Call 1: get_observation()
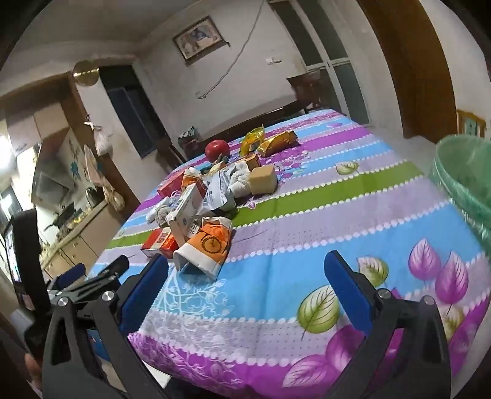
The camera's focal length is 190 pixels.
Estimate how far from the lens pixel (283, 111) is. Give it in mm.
From where the picture was taken, pixel (283, 111) is about 1069 mm away.
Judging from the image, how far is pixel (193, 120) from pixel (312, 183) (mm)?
The distance from pixel (193, 120) to pixel (312, 183) is 2387 mm.
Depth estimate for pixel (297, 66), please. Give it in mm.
Looking through the camera, pixel (297, 66) is about 1670 mm away.
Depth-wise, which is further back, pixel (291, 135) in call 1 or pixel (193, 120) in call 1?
Of pixel (291, 135) in call 1 and pixel (193, 120) in call 1, the one farther from the camera is pixel (193, 120) in call 1.
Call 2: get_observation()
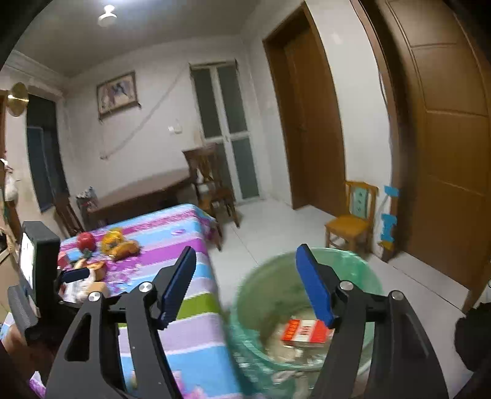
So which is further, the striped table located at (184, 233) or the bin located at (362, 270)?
Of the striped table located at (184, 233) and the bin located at (362, 270), the more distant from the viewpoint is the striped table.
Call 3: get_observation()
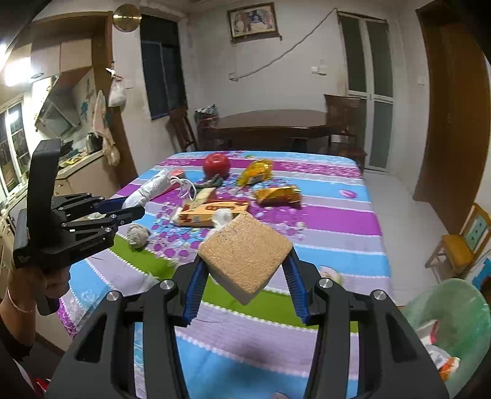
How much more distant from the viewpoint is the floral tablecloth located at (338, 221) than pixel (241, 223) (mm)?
From the camera, the floral tablecloth located at (338, 221) is more distant than pixel (241, 223) by 200 mm.
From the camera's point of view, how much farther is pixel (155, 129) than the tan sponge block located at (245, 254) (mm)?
The difference in camera distance, pixel (155, 129) minus the tan sponge block located at (245, 254), is 1465 mm.
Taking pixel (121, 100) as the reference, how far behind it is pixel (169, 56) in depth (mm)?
The front-to-back separation from pixel (121, 100) back to pixel (169, 56) is 512 mm.
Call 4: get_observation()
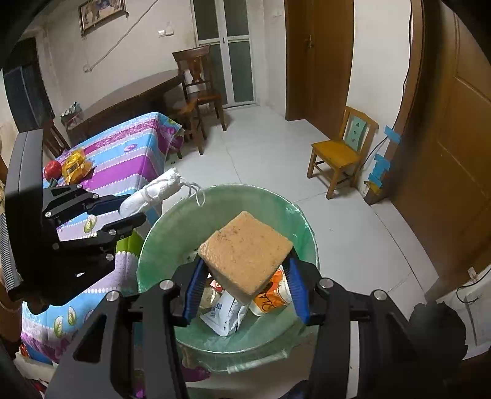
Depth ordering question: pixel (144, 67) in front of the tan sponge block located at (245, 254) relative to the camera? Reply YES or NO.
NO.
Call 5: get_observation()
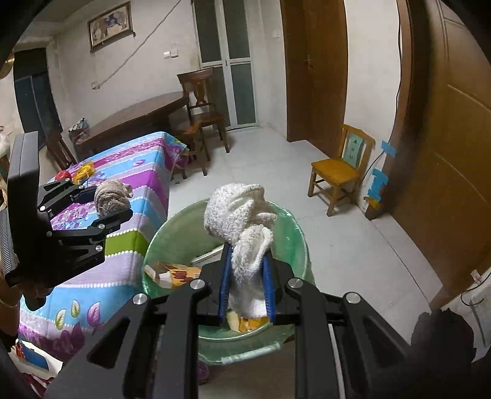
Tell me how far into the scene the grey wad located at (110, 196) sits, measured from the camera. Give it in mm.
The grey wad located at (110, 196) lies at roughly 164 mm from the camera.
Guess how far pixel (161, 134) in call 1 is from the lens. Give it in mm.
The distance between the lens and pixel (161, 134) in call 1 is 2139 mm.
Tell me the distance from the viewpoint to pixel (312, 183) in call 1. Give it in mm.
The scene depth at pixel (312, 183) in call 1 is 253 mm.
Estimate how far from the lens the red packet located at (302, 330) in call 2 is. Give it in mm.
The z-distance from the camera to the red packet located at (302, 330) in call 2 is 263 mm.
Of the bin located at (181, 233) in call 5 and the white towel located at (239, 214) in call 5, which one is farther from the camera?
Of the white towel located at (239, 214) in call 5 and the bin located at (181, 233) in call 5, the more remote from the camera is the bin.
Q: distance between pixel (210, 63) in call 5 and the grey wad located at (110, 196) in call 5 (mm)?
The distance separating pixel (210, 63) in call 5 and the grey wad located at (110, 196) in call 5 is roughly 2229 mm.
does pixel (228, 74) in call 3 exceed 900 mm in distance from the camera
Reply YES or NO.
YES.
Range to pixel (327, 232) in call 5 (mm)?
Pixel (327, 232) in call 5 has a depth from the camera of 1017 mm.
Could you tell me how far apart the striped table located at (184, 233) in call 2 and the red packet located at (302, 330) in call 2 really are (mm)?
The distance separating the striped table located at (184, 233) in call 2 and the red packet located at (302, 330) in call 2 is roughly 373 mm.
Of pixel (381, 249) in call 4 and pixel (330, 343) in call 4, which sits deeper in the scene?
When pixel (381, 249) in call 4 and pixel (330, 343) in call 4 are compared by camera distance, the farther is pixel (381, 249) in call 4.
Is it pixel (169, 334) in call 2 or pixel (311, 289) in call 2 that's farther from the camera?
Of the two, pixel (169, 334) in call 2 and pixel (311, 289) in call 2, the farther is pixel (169, 334) in call 2.
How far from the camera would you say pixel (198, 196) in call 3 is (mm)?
Along the camera's viewing axis, pixel (198, 196) in call 3 is 385 mm out.
